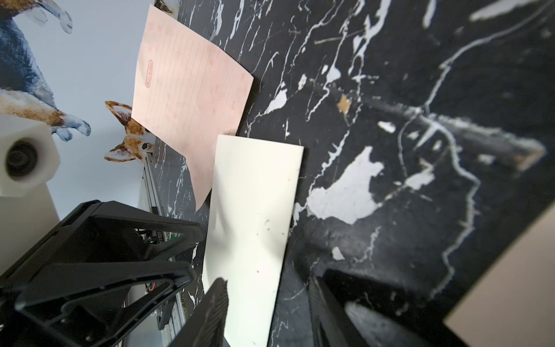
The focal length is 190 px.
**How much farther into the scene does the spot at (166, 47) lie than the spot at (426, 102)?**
0.162 metres

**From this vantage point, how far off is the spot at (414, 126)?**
0.070 metres

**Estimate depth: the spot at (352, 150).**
0.087 metres

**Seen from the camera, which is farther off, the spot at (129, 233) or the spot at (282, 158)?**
the spot at (129, 233)

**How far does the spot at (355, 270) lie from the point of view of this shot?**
0.082 metres

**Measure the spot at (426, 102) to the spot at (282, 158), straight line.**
0.071 metres

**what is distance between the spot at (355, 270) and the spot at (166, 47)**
0.281 metres

